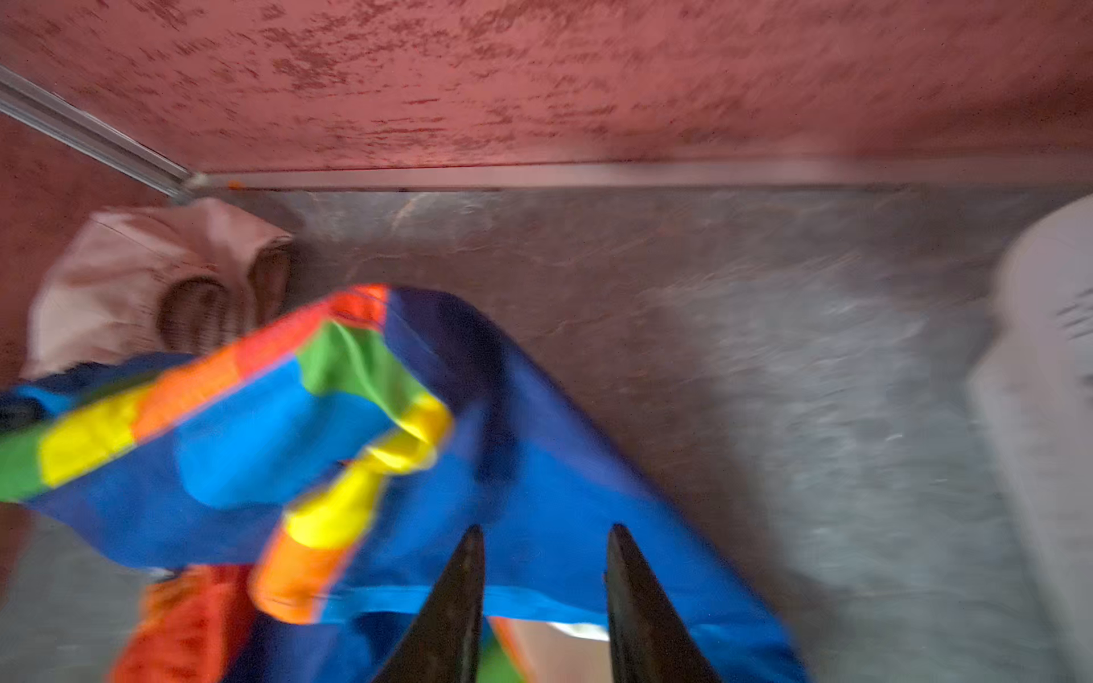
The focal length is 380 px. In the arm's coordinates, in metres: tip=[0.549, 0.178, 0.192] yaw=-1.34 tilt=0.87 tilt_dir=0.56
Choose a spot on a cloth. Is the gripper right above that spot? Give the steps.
Cloth: at (161, 278)
Where the gripper would land: (630, 504)
Error right in the picture: about -0.397 m
Error up in the picture: about 0.180 m
Picture right, in the arm's axes = (cos(yaw), sin(yaw)) = (cos(-1.34), sin(-1.34)) = (0.229, -0.973)
Picture up, in the arm's axes = (-sin(yaw), cos(yaw)) = (0.973, 0.229)
Move = error right * picture right + error up * picture up = -0.397 * (0.229, -0.973) + 0.180 * (0.973, 0.229) = (0.084, 0.428) m
Goal = tip + move = (0.549, 0.178) + (0.084, 0.428) = (0.633, 0.606) m
Distance to move = sqrt(0.084^2 + 0.428^2) = 0.436 m
Lined up (within 0.02 m)? 0.436 >= 0.02, so no
